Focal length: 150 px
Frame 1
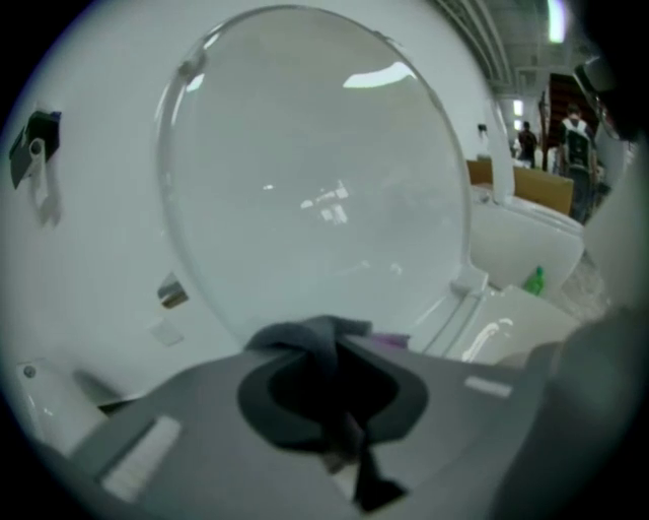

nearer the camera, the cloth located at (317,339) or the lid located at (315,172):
the cloth
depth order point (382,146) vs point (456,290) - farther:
point (456,290)
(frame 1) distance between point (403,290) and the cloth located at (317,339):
5.9 inches
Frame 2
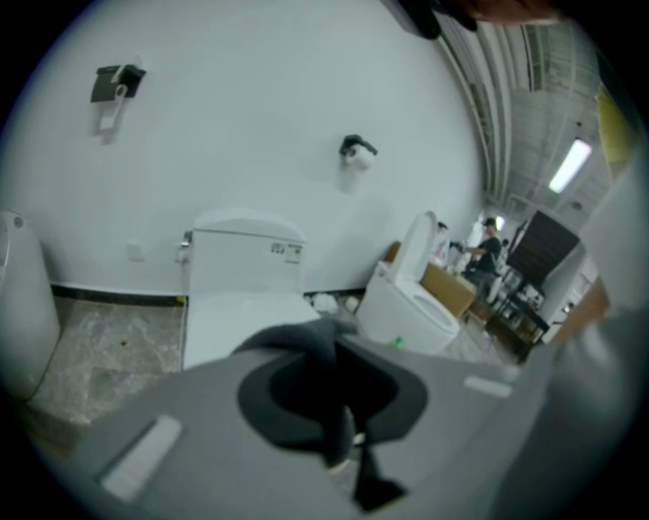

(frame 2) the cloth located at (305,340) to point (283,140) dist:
29.0 inches
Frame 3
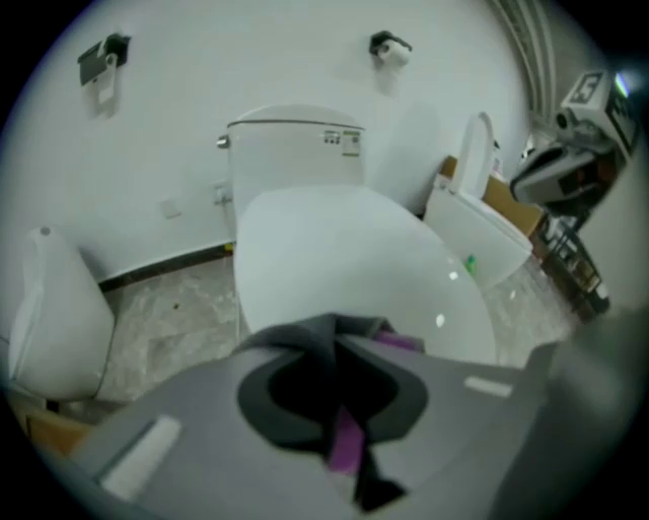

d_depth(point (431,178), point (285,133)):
26.9 inches
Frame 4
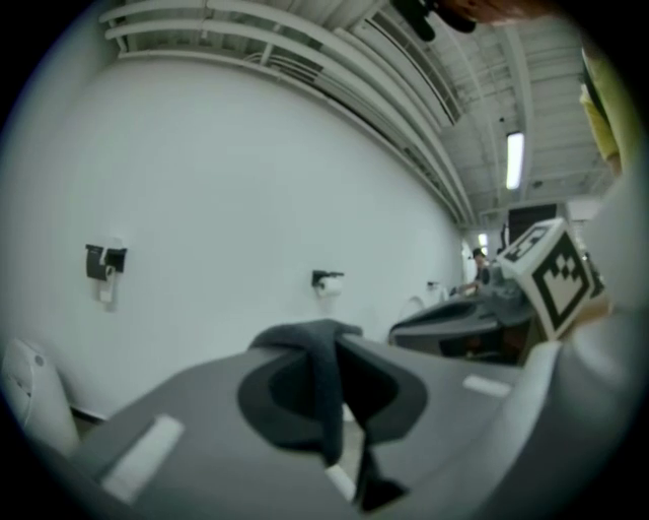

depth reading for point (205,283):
22.4 inches
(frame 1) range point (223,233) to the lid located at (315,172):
3.1 inches
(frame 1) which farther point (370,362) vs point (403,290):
point (403,290)
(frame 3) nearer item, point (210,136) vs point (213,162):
point (210,136)
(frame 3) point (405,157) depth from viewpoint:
30.8 inches
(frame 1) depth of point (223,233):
3.3 inches
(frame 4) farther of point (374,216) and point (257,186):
point (374,216)
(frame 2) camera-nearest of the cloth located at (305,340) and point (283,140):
the cloth located at (305,340)
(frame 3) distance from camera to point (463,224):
25.2 inches
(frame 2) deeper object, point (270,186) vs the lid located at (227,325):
point (270,186)
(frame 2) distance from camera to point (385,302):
37.4 inches
